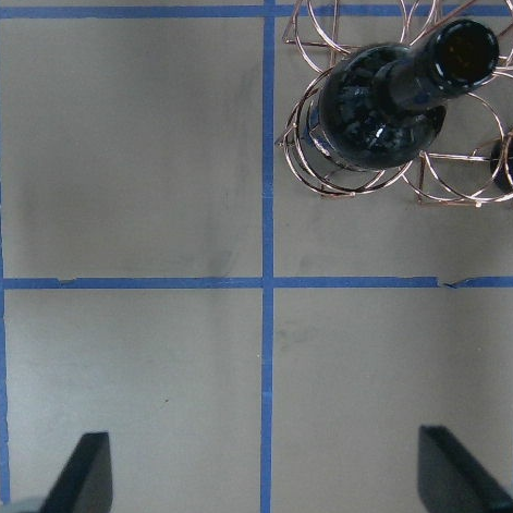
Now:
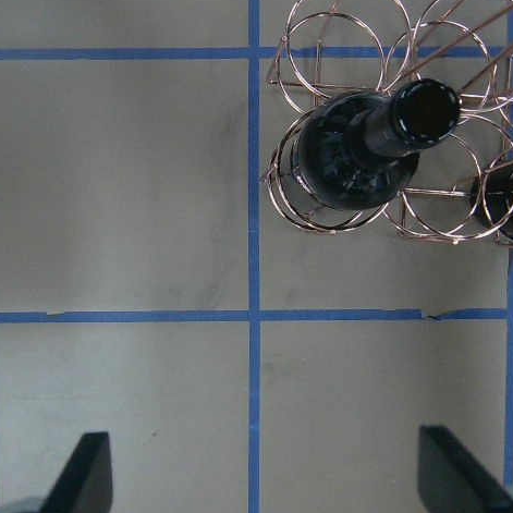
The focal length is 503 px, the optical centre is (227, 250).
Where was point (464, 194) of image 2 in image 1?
[484, 159]
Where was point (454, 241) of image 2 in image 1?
[477, 204]
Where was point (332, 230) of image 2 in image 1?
[352, 192]
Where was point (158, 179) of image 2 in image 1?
[170, 142]
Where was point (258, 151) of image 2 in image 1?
[273, 115]
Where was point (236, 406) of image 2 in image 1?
[249, 373]
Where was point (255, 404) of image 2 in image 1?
[268, 371]
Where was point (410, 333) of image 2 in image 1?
[425, 301]
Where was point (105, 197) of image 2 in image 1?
[116, 162]
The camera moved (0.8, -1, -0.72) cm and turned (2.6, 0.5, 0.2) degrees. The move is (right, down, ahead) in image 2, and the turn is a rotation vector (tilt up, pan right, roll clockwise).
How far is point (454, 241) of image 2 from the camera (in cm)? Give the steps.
Match in image 1: (477, 204)
Lens distortion: small
With the camera's turn undone = (477, 204) rotated by (-2.6, -0.5, -0.2) degrees = (471, 226)
Shift in x = 471 - 454 = 17 px
Pixels from centre = 471 - 227 = 244 px
Depth = (focal length * move right - pixels from centre * move ahead) / shift = (503 * 0.8 - 244 * (-0.72)) / 17 = (402.4 - (-175.68)) / 17 = 578.08 / 17 = 34.0 cm
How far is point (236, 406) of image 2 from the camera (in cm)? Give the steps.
Match in image 1: (249, 373)
Lens distortion: small
With the camera's turn undone = (249, 373) rotated by (-2.6, -0.5, -0.2) degrees = (245, 397)
Shift in x = 245 - 236 = 9 px, too small to triangulate
Depth by eye ~ 46.4 cm
